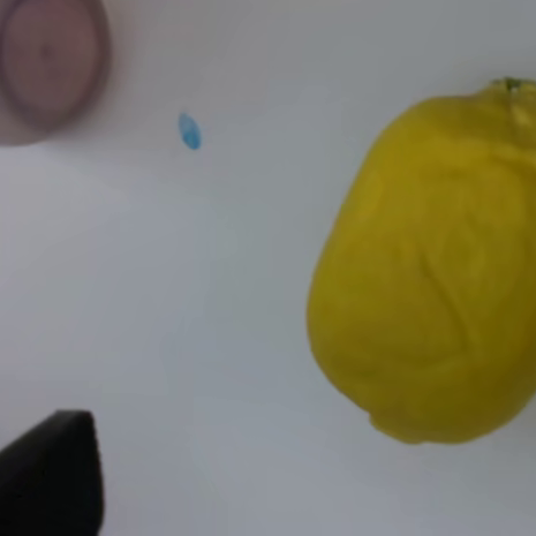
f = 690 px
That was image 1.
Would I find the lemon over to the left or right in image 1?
right
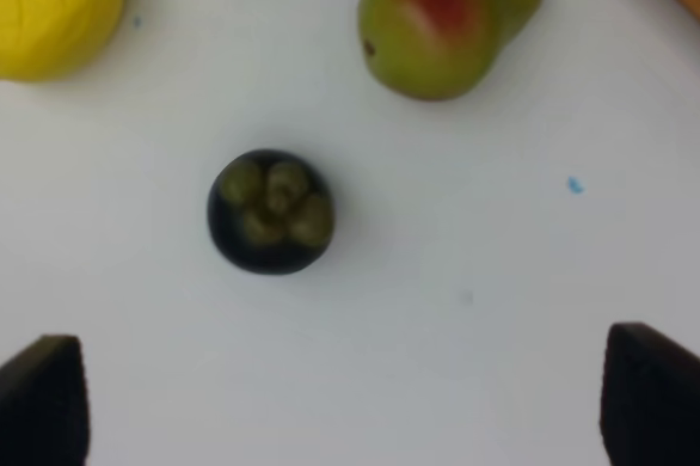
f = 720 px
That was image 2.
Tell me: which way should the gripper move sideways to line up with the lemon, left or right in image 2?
left
